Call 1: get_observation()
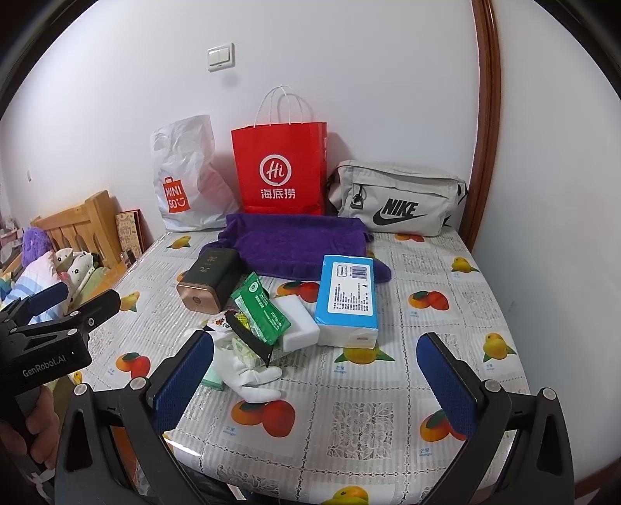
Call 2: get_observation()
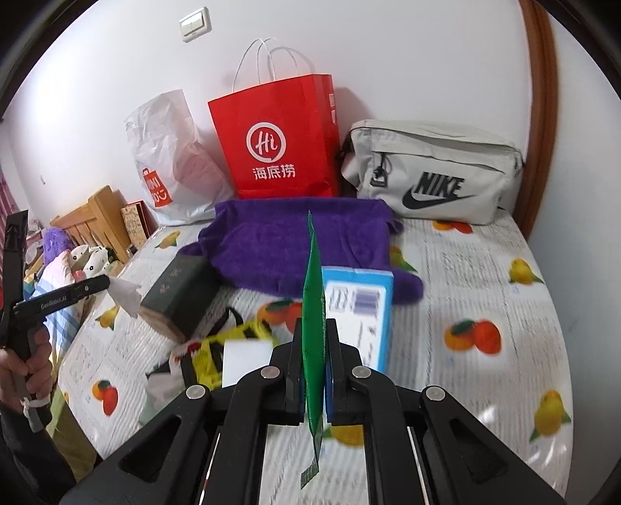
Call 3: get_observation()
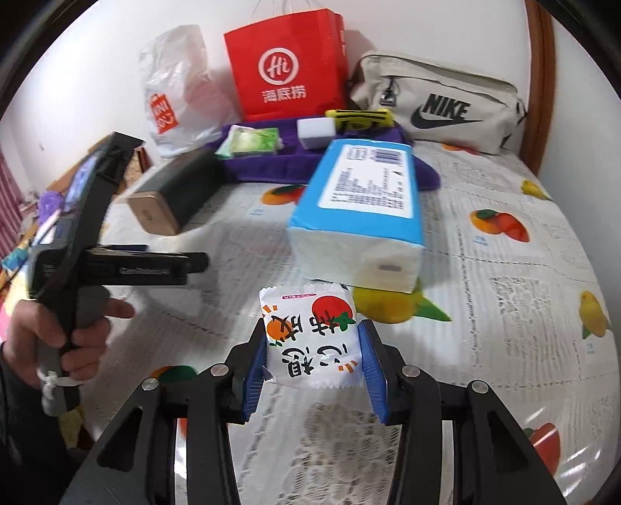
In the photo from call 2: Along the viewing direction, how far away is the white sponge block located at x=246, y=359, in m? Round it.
0.21
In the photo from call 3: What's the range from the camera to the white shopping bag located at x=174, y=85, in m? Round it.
0.33
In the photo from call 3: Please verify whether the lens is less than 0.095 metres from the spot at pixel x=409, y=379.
Yes
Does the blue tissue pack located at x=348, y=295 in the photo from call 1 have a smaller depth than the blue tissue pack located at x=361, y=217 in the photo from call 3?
No
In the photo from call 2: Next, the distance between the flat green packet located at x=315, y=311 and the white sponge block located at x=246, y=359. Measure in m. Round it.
0.15
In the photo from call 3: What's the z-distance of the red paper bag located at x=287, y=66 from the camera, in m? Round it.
0.35
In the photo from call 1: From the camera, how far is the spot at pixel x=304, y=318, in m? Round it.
0.31
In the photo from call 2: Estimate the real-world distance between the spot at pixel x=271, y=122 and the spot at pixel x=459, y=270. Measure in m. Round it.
0.41
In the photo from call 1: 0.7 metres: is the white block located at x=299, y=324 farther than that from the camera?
No
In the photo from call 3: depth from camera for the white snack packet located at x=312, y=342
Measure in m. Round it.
0.11
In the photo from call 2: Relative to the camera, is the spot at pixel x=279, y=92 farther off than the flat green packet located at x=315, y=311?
Yes
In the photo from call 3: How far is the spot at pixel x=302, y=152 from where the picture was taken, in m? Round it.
0.36
